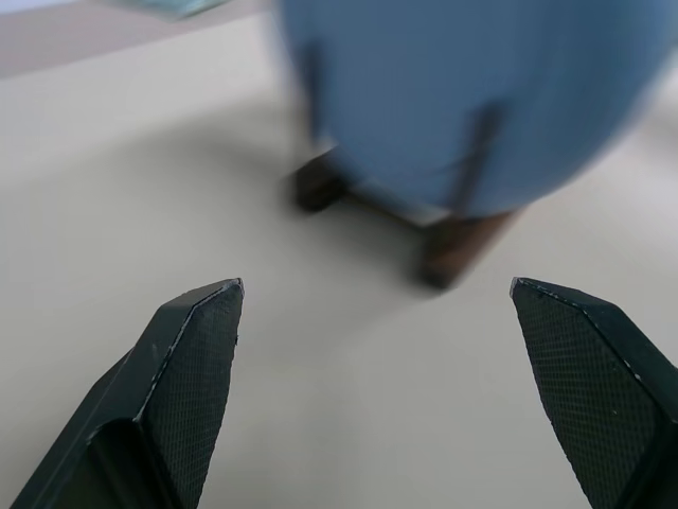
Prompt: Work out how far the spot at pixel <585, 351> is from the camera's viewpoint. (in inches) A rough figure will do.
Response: ~3 inches.

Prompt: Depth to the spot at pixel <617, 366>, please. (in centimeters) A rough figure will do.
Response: ~7 centimeters.

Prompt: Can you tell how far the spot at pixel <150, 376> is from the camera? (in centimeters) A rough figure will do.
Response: ~6 centimeters.

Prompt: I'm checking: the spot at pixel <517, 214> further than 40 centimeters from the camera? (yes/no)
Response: No.

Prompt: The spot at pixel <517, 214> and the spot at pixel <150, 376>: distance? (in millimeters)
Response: ~259 millimeters.

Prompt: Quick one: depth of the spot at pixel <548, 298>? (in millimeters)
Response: ~87 millimeters.

